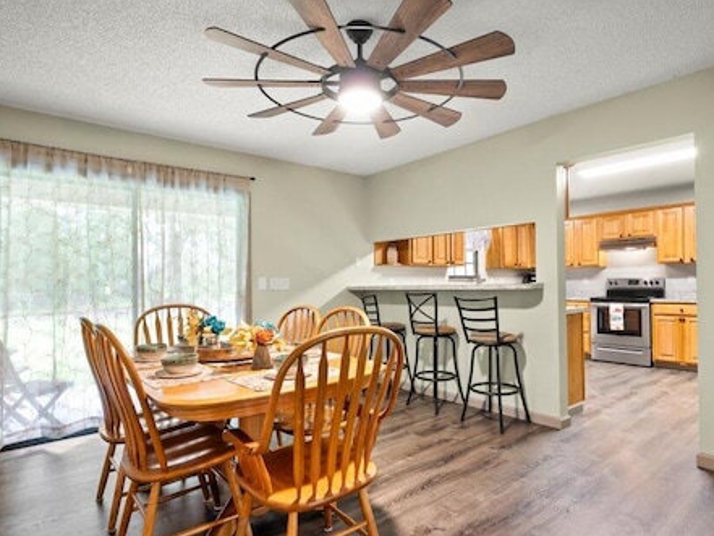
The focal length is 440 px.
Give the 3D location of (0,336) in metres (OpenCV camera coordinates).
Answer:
(-2.44, 0.48, 3.15)

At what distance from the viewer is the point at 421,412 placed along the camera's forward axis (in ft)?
12.5

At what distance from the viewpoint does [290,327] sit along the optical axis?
3684 mm

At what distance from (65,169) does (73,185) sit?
0.41ft

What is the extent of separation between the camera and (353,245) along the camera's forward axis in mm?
5196

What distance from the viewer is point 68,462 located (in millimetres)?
2936

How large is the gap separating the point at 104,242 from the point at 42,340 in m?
0.83

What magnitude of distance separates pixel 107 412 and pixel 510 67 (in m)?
2.84

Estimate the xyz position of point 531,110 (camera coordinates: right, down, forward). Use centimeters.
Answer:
(132, -117, 326)

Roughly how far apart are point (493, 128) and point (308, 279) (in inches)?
93.0

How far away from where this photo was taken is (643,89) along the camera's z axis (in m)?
2.87

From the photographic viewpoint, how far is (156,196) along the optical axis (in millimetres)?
3784

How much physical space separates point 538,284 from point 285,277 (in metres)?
2.46

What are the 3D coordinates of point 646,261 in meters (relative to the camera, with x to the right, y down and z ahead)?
(4.17, -0.09, 6.05)

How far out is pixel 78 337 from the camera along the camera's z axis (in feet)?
11.1

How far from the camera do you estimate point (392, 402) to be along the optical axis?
1.76 meters

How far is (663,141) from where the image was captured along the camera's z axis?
279 cm

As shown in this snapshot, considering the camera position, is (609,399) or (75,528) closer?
(75,528)

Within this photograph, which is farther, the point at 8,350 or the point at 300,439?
the point at 8,350

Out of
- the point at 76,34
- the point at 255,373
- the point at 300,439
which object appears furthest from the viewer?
the point at 76,34

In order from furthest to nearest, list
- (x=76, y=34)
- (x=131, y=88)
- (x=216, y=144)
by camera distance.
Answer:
(x=216, y=144), (x=131, y=88), (x=76, y=34)

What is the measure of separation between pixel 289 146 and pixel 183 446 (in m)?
2.93

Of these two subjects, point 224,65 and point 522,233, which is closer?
point 224,65
